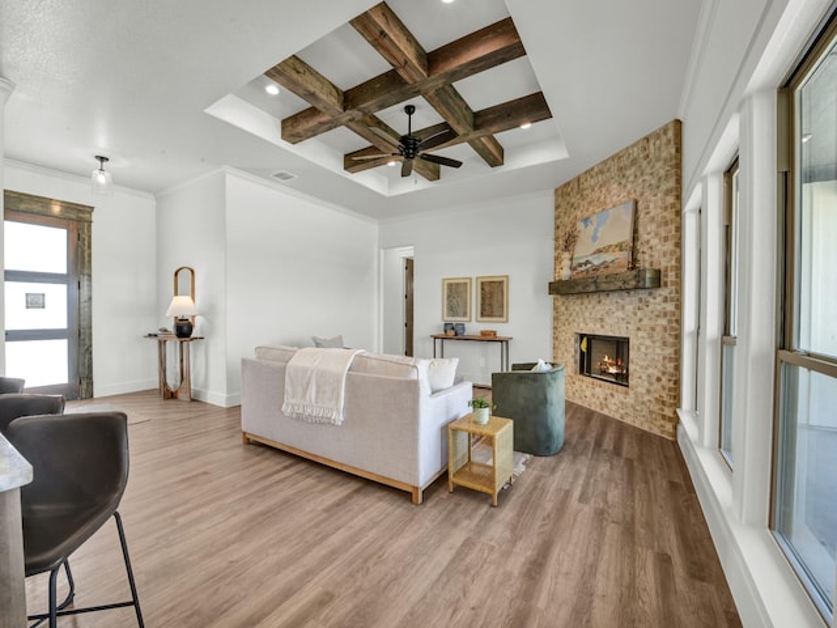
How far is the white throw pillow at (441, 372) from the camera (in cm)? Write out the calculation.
Edge pixels: (443, 358), (443, 390)
Real size: about 23.5 cm
Size in pixels = 390 - 358 = 32 px
Focal length: about 370 px
Depth = focal length * real size / size in pixels = 370 * 23.5 / 32 = 271.7 cm
